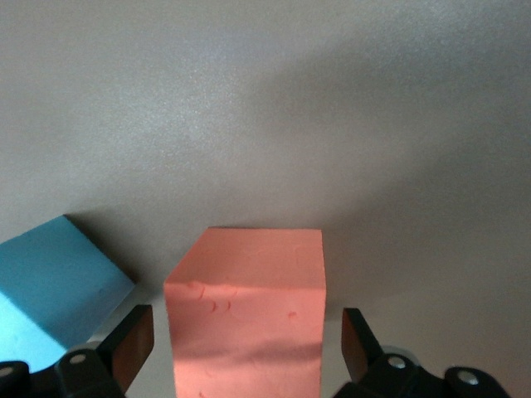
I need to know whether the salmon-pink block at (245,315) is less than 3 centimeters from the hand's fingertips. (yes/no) no
